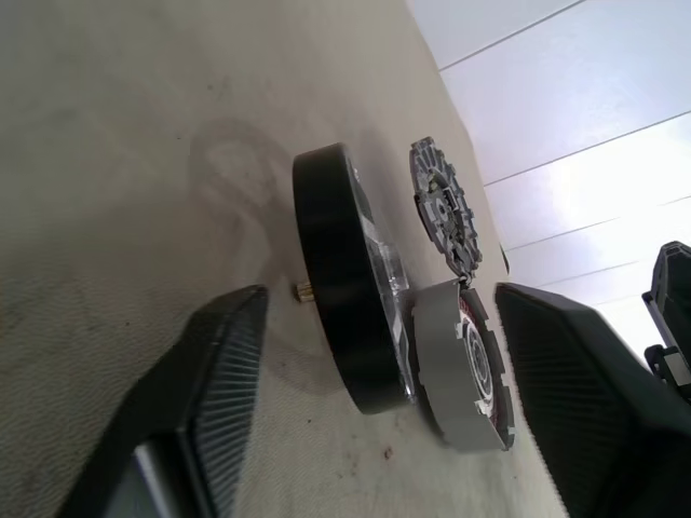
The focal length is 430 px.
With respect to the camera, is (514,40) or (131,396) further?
(514,40)

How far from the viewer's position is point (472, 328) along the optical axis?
0.772 ft

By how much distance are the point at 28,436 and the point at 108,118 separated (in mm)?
65

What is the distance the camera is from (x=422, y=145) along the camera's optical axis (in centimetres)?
25.6

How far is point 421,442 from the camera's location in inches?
7.48

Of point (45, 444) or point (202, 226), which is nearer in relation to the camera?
point (45, 444)

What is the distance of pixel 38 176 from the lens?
7.6 cm

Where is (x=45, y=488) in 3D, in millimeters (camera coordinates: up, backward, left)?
(-35, -65, 45)

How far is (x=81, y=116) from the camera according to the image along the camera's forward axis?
0.287ft

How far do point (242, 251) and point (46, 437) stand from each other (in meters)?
0.064

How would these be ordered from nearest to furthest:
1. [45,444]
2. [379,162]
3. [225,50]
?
[45,444] → [225,50] → [379,162]

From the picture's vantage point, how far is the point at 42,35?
0.085m

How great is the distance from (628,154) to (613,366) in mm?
1059

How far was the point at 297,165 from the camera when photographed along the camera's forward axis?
0.399ft

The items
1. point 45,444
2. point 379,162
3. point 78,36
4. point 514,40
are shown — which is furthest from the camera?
point 514,40

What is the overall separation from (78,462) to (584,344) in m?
0.084

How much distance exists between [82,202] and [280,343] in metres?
0.062

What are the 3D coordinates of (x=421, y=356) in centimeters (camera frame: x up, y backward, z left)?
(-4.5, -20.1, -3.6)

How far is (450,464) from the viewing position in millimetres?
215

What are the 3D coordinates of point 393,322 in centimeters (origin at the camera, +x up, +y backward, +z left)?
(-1.6, -11.2, -1.3)

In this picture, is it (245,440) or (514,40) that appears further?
(514,40)

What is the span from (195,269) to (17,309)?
0.039 metres

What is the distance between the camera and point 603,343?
0.068 m
